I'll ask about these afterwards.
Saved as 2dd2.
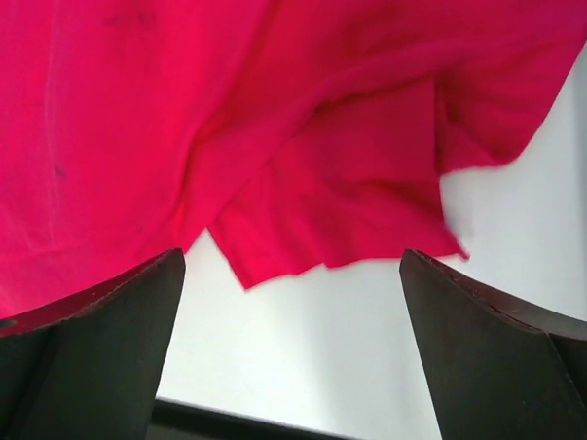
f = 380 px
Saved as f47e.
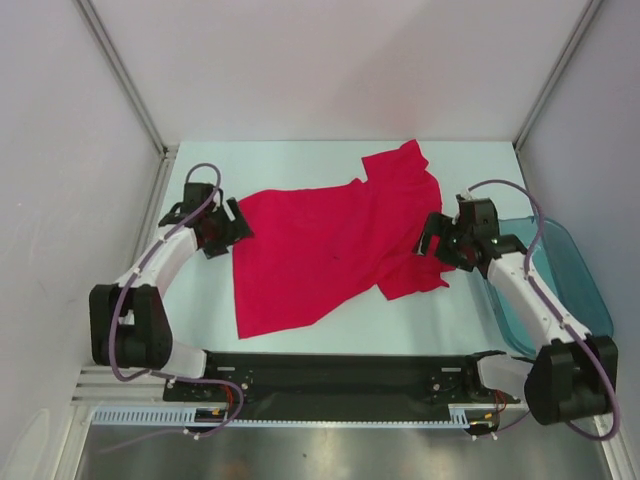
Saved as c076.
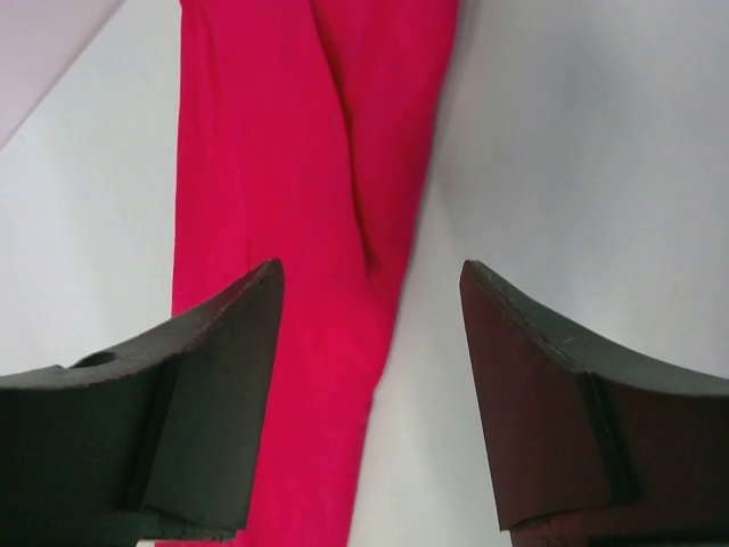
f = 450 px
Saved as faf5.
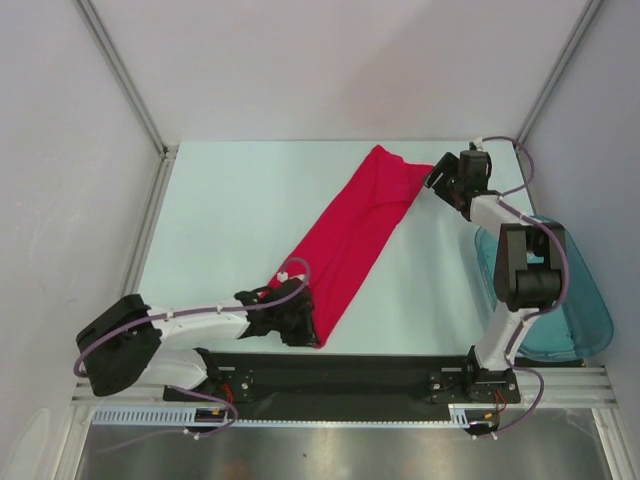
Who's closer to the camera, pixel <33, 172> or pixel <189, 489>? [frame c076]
pixel <189, 489>
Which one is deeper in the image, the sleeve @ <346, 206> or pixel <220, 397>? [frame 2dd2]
pixel <220, 397>
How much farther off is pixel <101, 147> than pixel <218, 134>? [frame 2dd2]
~4.9 centimetres
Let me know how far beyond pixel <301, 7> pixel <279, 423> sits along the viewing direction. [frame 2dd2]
~11.9 centimetres
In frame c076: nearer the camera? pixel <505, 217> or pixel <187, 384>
pixel <187, 384>
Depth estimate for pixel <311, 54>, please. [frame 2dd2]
~25.2 centimetres
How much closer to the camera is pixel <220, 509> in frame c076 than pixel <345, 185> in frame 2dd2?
18.0 centimetres
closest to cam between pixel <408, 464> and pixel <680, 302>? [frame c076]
pixel <680, 302>
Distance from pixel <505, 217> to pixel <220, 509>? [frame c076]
~18.7 centimetres
